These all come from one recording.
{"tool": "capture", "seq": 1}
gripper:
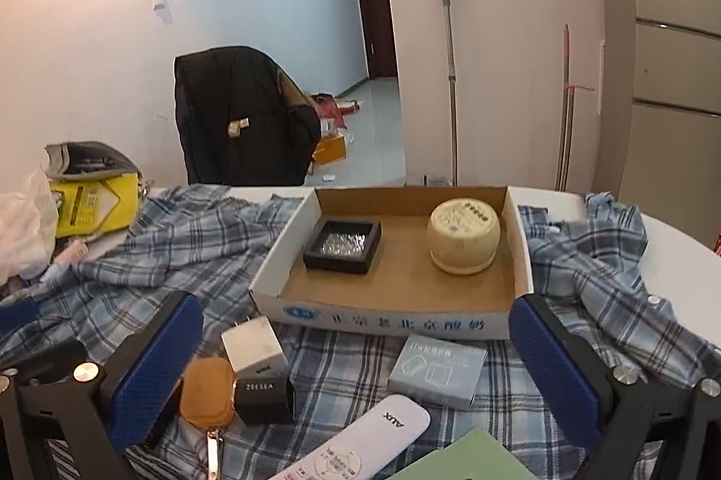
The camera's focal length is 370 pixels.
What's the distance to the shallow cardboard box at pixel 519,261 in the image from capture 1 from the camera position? 310 mm
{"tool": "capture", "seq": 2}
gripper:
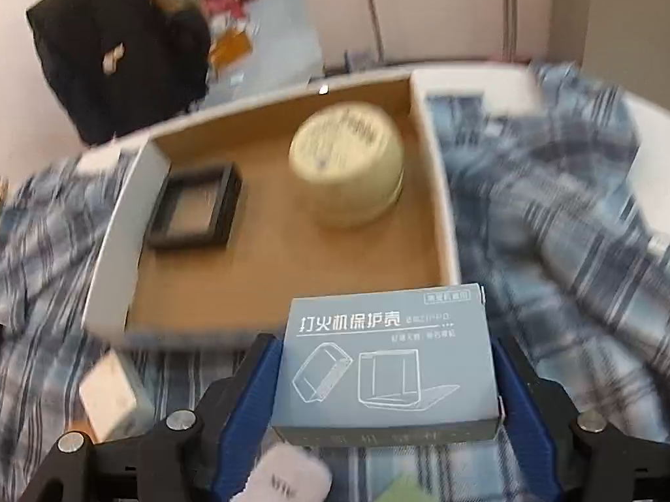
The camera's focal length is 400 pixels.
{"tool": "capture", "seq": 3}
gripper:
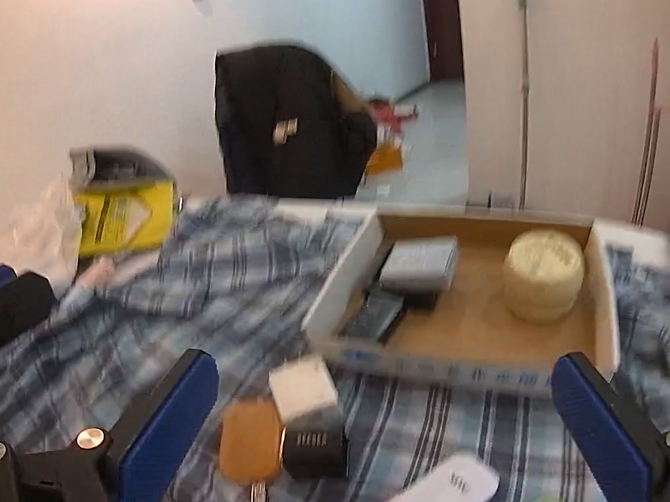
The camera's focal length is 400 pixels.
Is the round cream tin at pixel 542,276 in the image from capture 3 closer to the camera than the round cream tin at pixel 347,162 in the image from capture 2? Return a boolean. false
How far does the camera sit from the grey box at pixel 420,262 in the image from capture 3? 364 mm
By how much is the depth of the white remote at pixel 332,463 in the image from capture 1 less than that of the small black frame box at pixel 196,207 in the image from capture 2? 116 mm
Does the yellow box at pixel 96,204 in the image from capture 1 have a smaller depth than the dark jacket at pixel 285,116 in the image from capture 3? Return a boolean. true
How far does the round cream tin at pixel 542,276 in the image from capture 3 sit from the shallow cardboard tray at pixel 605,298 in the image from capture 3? 60 mm
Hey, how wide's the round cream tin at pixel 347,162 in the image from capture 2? 65 mm
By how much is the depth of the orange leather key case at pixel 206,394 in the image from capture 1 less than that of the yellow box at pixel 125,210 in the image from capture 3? 339 mm
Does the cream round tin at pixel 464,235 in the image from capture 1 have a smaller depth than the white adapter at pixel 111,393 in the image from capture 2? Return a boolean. false
